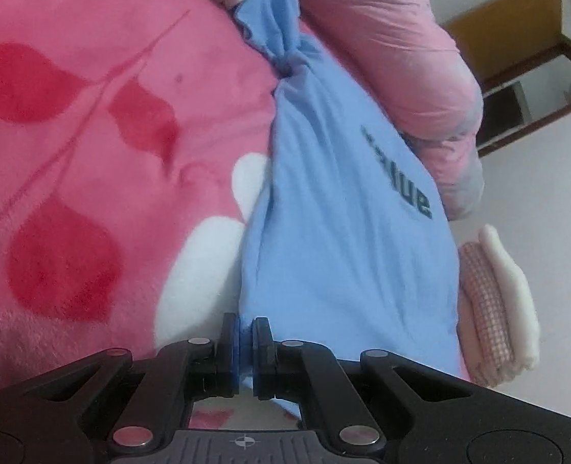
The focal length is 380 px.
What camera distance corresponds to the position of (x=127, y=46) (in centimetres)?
18.2

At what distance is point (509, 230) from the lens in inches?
70.87

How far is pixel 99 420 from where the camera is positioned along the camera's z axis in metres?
0.07

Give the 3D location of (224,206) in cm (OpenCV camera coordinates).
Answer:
(-3.2, -1.3, 20.2)

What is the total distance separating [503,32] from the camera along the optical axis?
206.7 centimetres

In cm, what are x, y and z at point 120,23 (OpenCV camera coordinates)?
(-9.3, -12.3, 18.5)

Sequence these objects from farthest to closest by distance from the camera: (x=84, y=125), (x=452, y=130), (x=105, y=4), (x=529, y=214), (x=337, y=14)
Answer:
(x=529, y=214) → (x=452, y=130) → (x=337, y=14) → (x=105, y=4) → (x=84, y=125)

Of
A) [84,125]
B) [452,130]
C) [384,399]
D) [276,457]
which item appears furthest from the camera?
[452,130]

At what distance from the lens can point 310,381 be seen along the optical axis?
85mm

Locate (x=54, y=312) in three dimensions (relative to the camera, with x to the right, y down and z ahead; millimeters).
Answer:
(-84, 30, 120)

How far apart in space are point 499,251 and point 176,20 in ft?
2.42

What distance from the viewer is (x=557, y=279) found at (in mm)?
1480

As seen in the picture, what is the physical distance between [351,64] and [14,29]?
2.549ft

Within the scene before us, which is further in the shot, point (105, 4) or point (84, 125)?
point (105, 4)

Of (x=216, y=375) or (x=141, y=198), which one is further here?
(x=141, y=198)

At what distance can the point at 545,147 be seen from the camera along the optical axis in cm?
187.9

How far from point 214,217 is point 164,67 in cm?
9.9

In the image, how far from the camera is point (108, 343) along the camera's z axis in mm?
134

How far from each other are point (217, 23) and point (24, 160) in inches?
10.26

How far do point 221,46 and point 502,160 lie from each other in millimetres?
2262

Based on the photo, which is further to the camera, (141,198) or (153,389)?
(141,198)

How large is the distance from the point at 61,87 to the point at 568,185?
2256mm

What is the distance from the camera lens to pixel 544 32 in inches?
80.99
